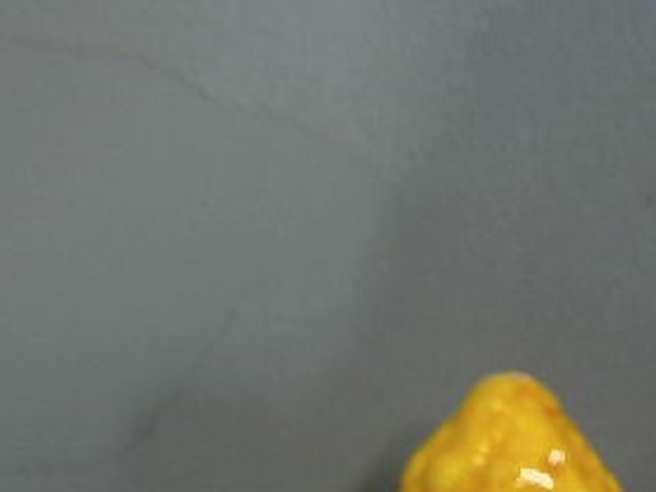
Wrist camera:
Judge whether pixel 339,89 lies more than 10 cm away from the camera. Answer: yes
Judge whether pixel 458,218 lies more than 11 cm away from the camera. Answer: yes
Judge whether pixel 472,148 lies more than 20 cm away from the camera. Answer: no
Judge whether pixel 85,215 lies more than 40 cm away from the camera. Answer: no
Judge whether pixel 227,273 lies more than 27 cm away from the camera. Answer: no
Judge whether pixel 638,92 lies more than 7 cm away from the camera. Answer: yes
